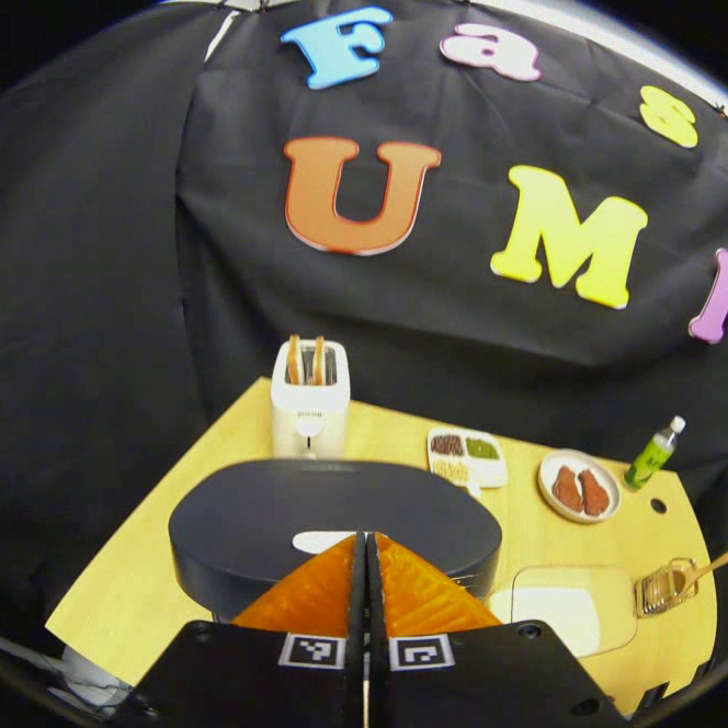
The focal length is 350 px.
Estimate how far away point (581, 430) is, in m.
0.784
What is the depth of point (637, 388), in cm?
68.0
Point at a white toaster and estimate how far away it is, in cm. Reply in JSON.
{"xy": [308, 402], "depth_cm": 47.3}
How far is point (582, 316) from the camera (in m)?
0.649
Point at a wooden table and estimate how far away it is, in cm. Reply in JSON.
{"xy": [138, 589], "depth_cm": 30.9}
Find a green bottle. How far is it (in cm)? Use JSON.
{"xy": [653, 452], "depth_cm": 52.4}
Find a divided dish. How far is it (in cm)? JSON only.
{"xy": [467, 457], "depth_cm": 62.6}
